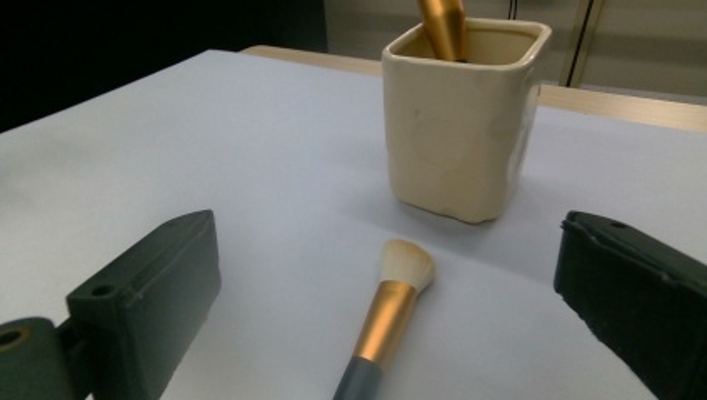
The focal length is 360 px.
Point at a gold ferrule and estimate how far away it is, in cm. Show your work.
Pixel: (396, 295)
Edge pixels: (370, 361), (401, 282)
Size in the image = sqrt((401 - 370)**2 + (361 - 282)**2) = 85 px
True size ~ 4.4 cm
Distance from the camera = focal length * true size / size in the image = 360 * 4.4 / 85 = 18.6 cm
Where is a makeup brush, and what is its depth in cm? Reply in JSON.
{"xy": [406, 262], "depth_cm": 20.2}
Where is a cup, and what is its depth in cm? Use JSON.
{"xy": [461, 104], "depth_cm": 18.9}
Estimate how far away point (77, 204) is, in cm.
31.4
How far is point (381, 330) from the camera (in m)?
0.177
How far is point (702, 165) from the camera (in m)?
0.267
